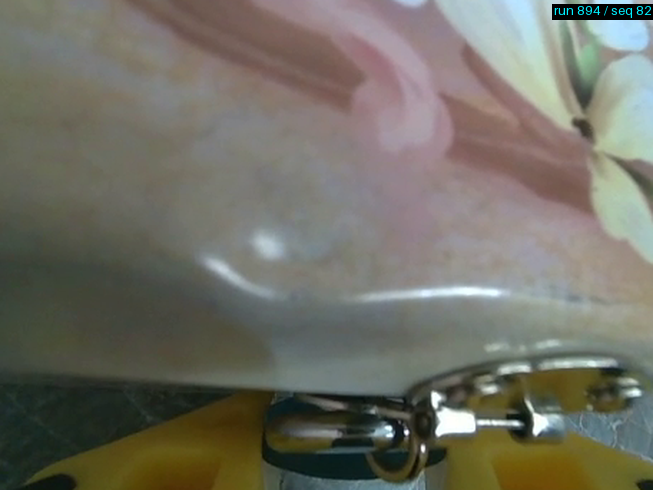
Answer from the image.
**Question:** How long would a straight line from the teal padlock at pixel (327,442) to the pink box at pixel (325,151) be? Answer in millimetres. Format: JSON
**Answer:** {"estimate_mm": 35}

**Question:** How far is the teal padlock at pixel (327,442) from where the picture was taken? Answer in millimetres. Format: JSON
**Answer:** {"estimate_mm": 66}

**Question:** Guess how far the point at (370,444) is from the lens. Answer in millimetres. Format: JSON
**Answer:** {"estimate_mm": 66}

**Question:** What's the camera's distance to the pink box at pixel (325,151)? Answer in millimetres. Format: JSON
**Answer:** {"estimate_mm": 49}

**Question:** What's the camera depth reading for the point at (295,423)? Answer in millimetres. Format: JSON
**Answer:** {"estimate_mm": 66}

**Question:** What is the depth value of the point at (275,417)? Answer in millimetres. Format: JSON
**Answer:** {"estimate_mm": 68}

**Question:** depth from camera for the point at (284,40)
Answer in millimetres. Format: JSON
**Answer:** {"estimate_mm": 48}

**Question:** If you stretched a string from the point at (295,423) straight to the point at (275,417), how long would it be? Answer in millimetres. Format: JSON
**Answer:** {"estimate_mm": 3}

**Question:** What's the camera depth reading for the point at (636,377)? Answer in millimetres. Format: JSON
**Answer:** {"estimate_mm": 60}

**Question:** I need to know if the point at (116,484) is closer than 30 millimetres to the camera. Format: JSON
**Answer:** {"estimate": false}

